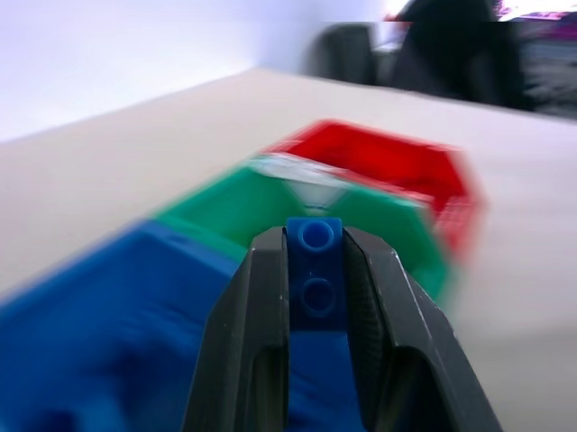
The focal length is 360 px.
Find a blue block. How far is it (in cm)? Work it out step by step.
Location: (313, 238)
Edge pixels: (313, 218), (318, 329)
Size in the image = sqrt((318 - 313)**2 + (329 - 218)**2) = 111 px
Actual size ~ 2.7 cm
Depth = focal length * actual size / size in the image = 360 * 2.7 / 111 = 8.8 cm
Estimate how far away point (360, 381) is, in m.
0.069
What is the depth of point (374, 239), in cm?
8.5
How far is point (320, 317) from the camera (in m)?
0.085
